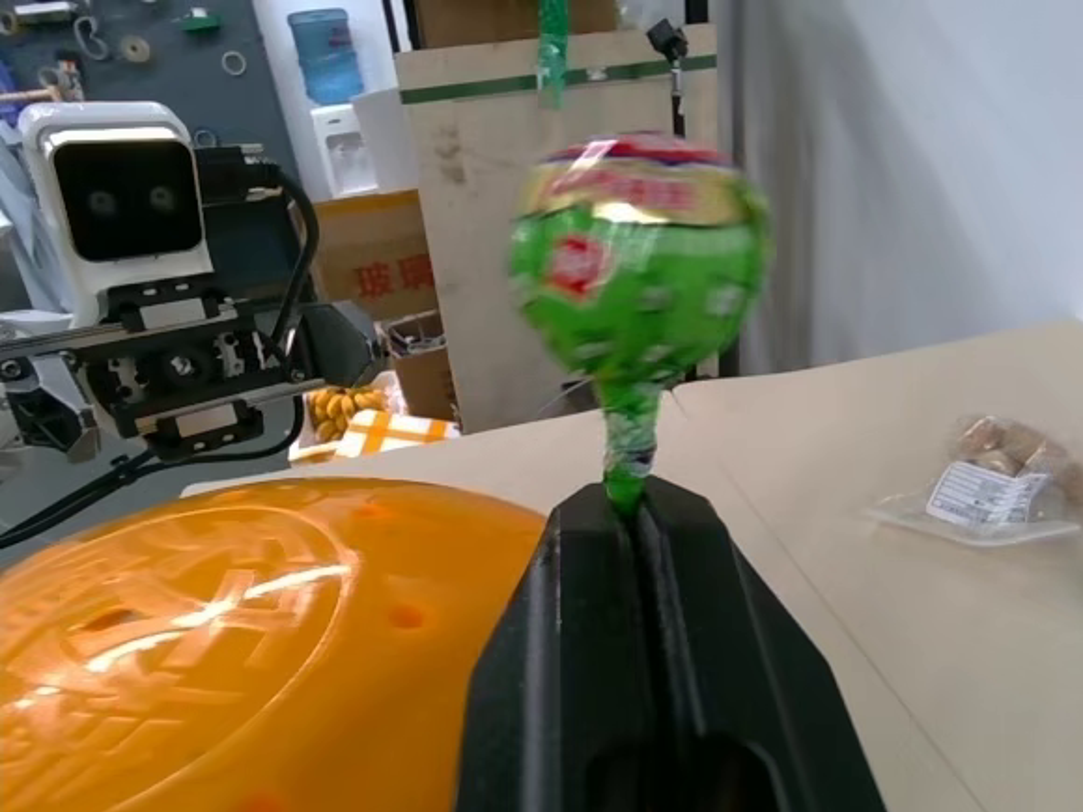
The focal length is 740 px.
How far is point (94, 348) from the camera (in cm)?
21.6
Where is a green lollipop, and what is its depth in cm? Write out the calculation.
Position in the image: (641, 232)
Edge pixels: (514, 243), (707, 356)
Size in pixels = √((707 - 514)² + (356 - 243)²) = 224 px
Actual size ≈ 2.8 cm
Distance = focal length · actual size / size in pixels = 740 · 2.8 / 224 = 9.2 cm
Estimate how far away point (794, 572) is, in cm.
44.4
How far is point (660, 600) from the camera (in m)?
0.071
